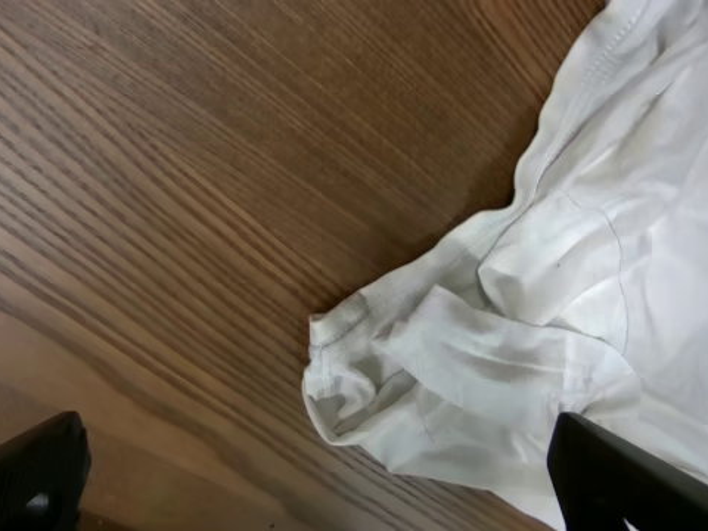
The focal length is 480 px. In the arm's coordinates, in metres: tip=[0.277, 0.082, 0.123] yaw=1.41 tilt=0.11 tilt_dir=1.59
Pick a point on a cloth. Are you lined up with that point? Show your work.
Cloth: at (592, 304)
Where the gripper would land: (289, 214)
Offset right in the image ≈ 0.154 m
Offset up in the image ≈ -0.049 m
Image right, in the arm's axes = (cos(yaw), sin(yaw)) = (cos(1.41), sin(1.41)) = (0.160, 0.987)
Image up, in the arm's axes = (-sin(yaw), cos(yaw)) = (-0.987, 0.160)
Move = offset right × image right + offset up × image up = 0.154 × (0.160, 0.987) + (-0.049) × (-0.987, 0.160) = (0.073, 0.144) m
Goal = tip + move = (0.277, 0.082) + (0.073, 0.144) = (0.350, 0.226) m
Distance to move = √(0.073² + 0.144²) = 0.161 m
Lined up (within 0.02 m)? 0.161 ≥ 0.02, so no
